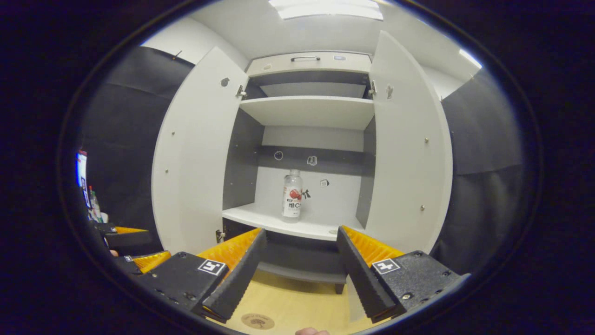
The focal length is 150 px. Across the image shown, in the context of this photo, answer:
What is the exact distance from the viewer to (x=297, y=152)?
70.3cm

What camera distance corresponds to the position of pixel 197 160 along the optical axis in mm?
350

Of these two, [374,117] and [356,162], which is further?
[356,162]

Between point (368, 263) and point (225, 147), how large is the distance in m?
0.517

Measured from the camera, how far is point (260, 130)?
0.684 m

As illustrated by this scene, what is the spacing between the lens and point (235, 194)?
56.5cm

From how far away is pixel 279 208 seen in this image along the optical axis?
2.274ft

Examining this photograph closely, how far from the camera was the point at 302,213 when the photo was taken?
0.679 m

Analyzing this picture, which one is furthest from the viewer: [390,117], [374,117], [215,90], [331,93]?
[331,93]

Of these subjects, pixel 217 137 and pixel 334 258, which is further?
pixel 334 258

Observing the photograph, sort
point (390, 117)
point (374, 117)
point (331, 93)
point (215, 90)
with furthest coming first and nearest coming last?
point (331, 93) > point (374, 117) > point (215, 90) > point (390, 117)

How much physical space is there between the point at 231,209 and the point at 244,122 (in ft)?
1.323

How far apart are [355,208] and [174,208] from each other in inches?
27.62

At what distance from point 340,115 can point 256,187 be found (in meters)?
0.547

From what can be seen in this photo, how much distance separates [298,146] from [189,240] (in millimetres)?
633

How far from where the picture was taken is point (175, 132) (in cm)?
25.6

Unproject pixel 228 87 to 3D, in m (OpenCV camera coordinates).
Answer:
(-0.233, -0.319, 0.385)

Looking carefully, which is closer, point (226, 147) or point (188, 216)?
point (188, 216)

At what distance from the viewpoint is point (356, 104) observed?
15.40 inches

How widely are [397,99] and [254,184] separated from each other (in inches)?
27.54

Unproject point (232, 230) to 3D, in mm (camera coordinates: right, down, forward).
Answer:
(-281, 288, 547)

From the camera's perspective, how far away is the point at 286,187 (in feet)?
1.575

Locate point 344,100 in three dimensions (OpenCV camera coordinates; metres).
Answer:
(0.139, -0.237, 0.377)
